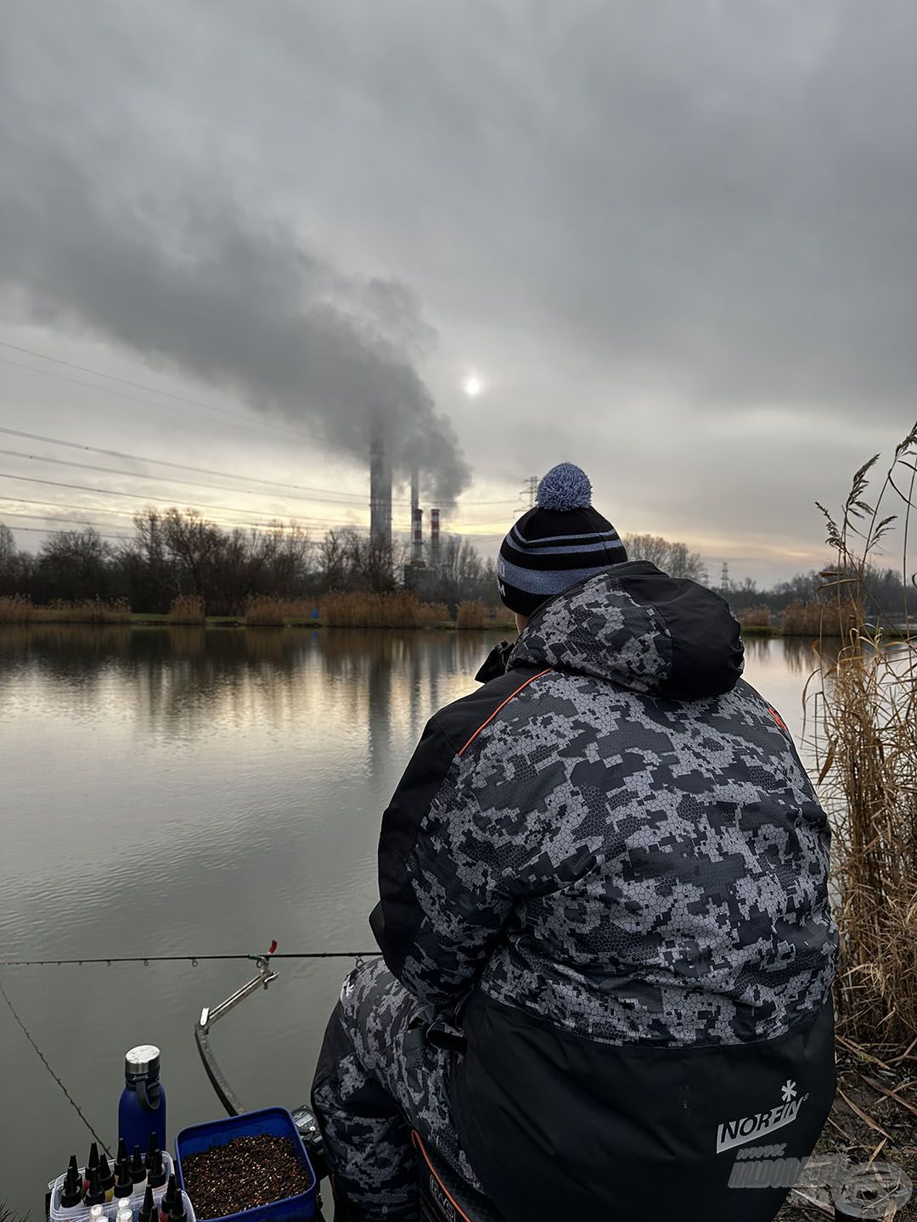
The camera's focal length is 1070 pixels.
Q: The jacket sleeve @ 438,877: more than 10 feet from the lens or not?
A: No.
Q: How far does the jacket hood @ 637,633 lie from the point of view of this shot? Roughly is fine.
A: 5 feet.
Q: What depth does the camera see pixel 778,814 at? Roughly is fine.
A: 5 feet.
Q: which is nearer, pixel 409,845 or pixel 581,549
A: Pixel 409,845.
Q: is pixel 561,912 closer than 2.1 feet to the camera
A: No.
